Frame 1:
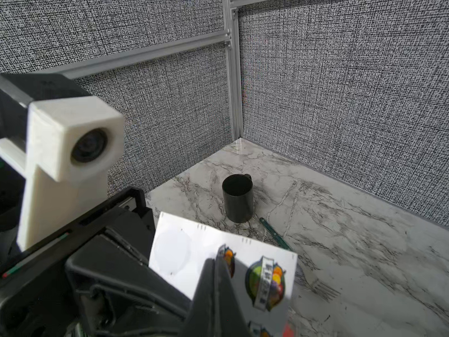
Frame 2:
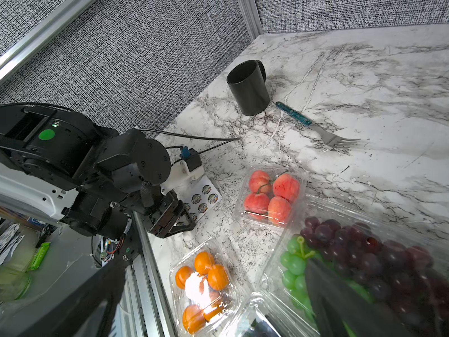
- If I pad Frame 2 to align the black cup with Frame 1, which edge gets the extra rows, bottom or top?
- Top
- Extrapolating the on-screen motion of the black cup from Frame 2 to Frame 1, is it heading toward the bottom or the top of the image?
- The bottom
